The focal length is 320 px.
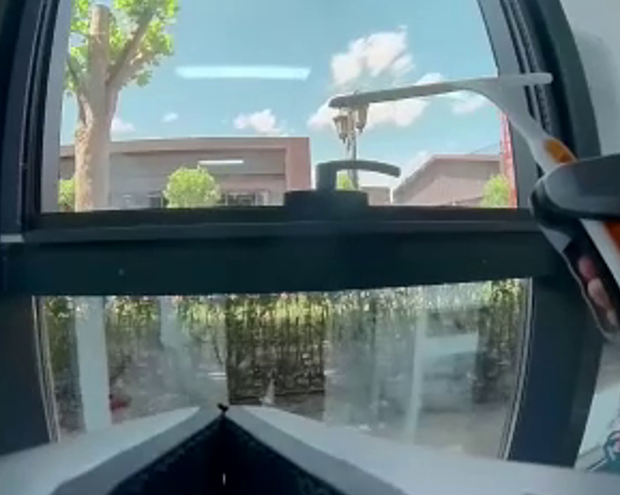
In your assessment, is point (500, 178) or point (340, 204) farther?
point (500, 178)

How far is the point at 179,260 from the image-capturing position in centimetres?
34.0

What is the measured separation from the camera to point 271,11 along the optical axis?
0.409m

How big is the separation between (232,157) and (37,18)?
0.331 meters

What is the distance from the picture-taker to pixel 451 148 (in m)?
0.485

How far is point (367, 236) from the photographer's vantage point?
0.402 metres

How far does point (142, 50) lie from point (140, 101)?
0.079 meters

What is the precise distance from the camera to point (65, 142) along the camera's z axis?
332 mm

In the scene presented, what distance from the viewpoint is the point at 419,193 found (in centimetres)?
46.7

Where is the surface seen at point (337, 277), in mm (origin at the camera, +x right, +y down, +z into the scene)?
(34, 36, 393)

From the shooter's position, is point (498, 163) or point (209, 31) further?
point (498, 163)

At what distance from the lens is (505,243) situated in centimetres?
45.8

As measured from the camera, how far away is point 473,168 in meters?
0.496

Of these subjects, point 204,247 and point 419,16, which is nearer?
point 204,247

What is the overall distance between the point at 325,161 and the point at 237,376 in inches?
12.29

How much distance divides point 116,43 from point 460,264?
55.5cm

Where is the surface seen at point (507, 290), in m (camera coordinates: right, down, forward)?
(0.330, 0.069, 0.524)
